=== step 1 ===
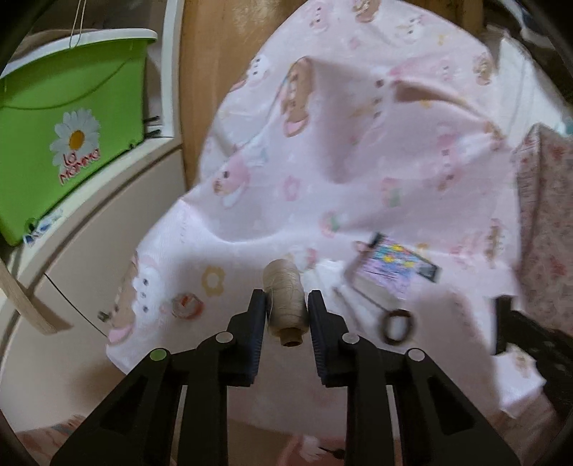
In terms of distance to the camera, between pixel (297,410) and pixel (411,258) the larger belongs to pixel (411,258).
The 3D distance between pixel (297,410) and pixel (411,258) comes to 0.186 meters.
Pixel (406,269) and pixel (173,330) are 0.223 meters apart.
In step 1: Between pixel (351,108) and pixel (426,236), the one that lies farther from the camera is pixel (426,236).
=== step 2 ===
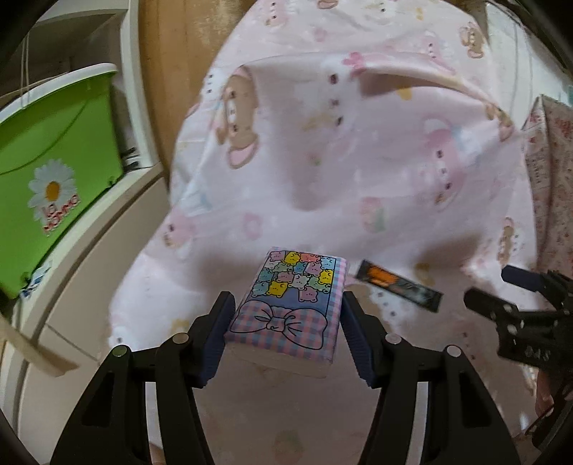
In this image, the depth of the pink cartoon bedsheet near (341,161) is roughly 0.168 meters.
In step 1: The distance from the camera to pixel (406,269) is 0.196 meters.
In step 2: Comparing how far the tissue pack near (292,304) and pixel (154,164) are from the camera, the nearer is the tissue pack near (292,304).
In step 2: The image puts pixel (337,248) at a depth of 0.213 meters.
